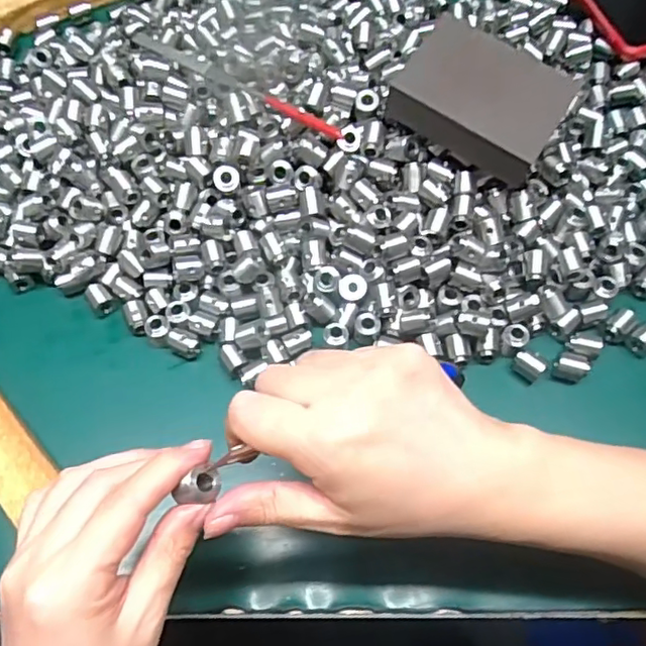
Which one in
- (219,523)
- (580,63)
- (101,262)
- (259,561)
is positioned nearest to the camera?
(219,523)

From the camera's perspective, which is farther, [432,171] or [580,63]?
[580,63]

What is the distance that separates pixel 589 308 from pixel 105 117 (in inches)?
13.64

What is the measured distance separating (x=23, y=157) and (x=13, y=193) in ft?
0.085

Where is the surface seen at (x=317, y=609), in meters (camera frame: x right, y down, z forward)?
(-0.003, 0.154, 0.309)

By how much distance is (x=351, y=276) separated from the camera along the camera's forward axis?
1.275 feet

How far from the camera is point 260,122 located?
1.414ft

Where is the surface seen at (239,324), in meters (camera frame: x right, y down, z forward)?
(-0.054, 0.002, 0.386)

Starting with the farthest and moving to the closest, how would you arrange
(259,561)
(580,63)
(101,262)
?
1. (580,63)
2. (101,262)
3. (259,561)

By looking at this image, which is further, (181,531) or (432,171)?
(432,171)

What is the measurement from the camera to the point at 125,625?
21.7cm

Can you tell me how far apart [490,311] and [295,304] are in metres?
0.122

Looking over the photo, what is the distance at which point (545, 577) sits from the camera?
1.133 feet

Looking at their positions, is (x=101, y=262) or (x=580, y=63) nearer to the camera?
(x=101, y=262)

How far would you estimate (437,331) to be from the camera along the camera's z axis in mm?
380

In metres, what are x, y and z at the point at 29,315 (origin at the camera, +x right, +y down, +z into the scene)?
(-0.197, -0.004, 0.402)

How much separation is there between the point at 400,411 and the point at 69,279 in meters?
0.261

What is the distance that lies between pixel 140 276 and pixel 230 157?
3.81 inches

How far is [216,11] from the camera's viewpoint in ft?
1.602

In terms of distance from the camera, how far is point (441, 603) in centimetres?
31.3

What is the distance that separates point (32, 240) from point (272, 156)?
16.8 cm

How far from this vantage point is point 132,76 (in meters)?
0.450

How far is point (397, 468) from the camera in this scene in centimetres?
23.4
